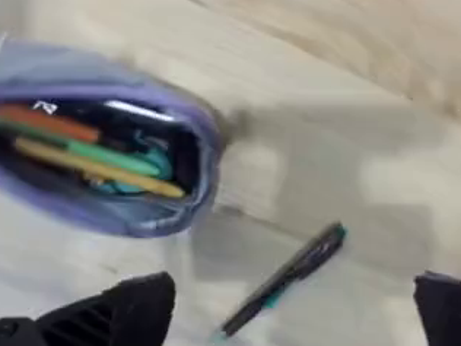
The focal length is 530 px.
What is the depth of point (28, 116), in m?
0.35
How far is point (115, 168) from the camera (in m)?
0.37
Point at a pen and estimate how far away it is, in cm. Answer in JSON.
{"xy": [324, 245], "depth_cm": 42.3}
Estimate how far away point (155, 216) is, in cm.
35.3
